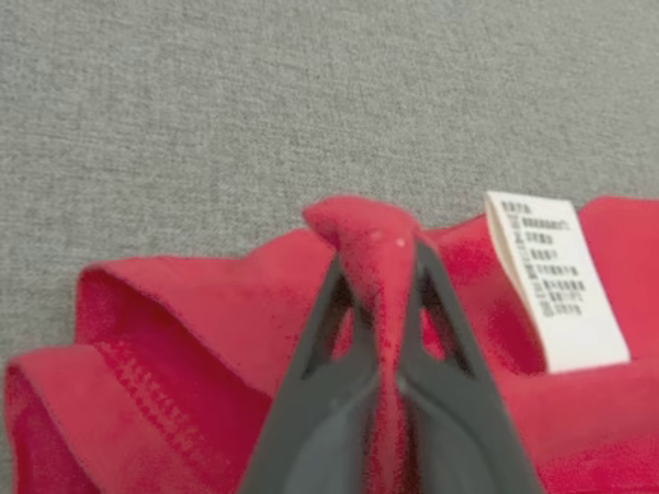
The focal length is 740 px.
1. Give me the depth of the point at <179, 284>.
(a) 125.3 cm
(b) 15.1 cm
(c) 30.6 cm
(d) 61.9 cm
(b)
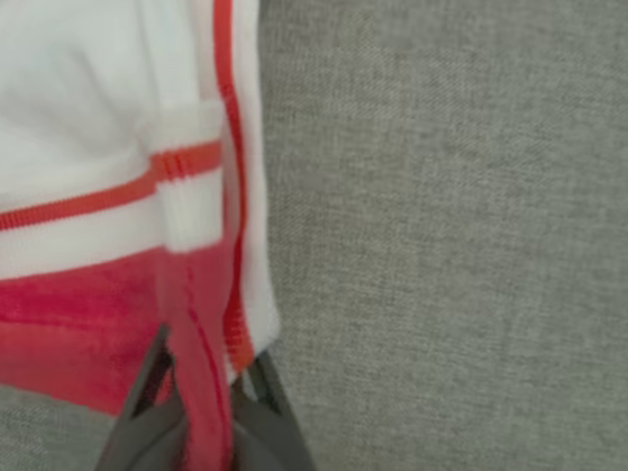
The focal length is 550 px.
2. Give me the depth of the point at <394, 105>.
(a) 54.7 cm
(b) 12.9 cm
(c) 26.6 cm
(b)
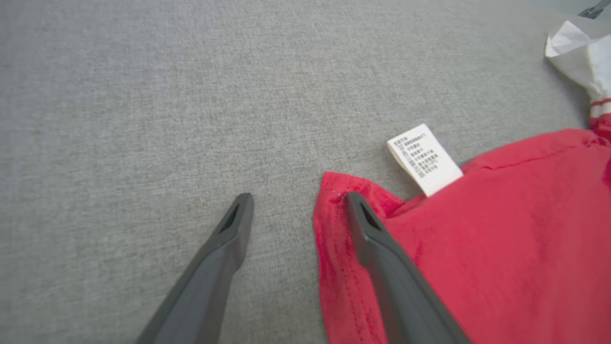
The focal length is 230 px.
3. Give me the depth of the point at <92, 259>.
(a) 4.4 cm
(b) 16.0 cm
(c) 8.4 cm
(c)
